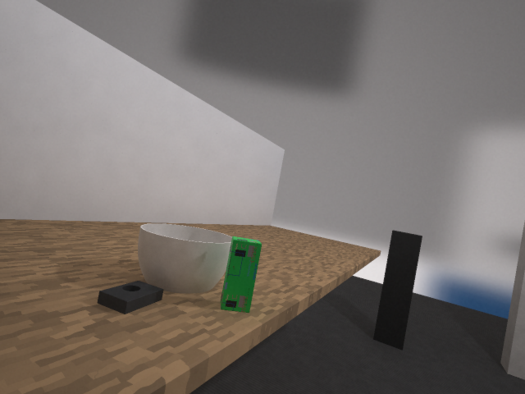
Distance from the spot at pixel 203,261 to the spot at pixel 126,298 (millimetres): 115
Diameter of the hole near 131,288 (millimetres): 23
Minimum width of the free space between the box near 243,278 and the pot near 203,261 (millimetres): 19
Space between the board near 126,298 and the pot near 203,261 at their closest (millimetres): 19
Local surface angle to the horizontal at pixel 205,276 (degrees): 72
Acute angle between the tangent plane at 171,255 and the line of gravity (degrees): 5
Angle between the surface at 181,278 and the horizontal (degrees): 69
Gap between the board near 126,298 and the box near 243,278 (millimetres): 84
